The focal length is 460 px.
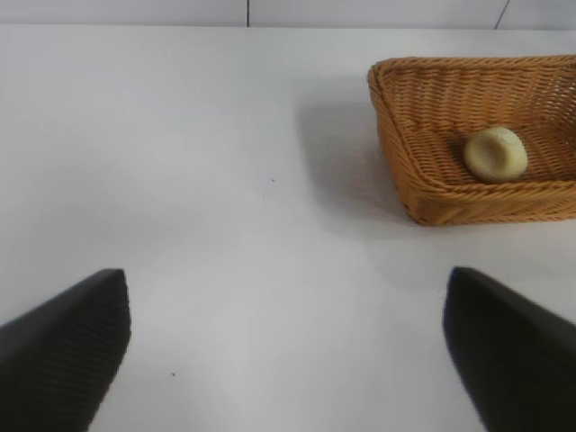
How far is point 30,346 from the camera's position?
8.1cm

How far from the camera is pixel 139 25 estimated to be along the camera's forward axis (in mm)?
651

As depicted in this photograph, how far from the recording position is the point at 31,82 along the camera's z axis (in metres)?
0.56

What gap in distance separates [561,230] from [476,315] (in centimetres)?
43.8

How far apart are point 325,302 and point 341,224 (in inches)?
3.40

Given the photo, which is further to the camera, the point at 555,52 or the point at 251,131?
the point at 555,52

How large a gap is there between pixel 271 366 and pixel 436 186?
0.20 m

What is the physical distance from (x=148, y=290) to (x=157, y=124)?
21.1 centimetres

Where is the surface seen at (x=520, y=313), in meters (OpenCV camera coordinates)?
(0.046, 0.022, 0.094)

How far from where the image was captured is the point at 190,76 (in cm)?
59.3

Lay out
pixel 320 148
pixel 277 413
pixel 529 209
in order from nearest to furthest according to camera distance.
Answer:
1. pixel 277 413
2. pixel 529 209
3. pixel 320 148

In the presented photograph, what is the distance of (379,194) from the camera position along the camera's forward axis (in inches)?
19.22

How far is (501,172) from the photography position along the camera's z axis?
19.23 inches

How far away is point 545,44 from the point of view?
706 mm

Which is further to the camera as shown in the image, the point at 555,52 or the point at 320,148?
the point at 555,52

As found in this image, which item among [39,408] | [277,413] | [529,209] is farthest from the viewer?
[529,209]

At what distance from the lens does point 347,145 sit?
0.53 meters

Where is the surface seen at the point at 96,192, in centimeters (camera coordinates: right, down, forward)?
(-19.3, -1.1, 46.5)

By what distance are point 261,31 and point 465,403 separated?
53.0cm

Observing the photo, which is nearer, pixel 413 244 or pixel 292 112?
pixel 413 244

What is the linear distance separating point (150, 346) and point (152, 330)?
0.043ft

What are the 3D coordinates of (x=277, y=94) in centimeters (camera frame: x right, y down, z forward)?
(-1.7, -13.5, 58.1)

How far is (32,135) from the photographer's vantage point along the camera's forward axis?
50.8cm
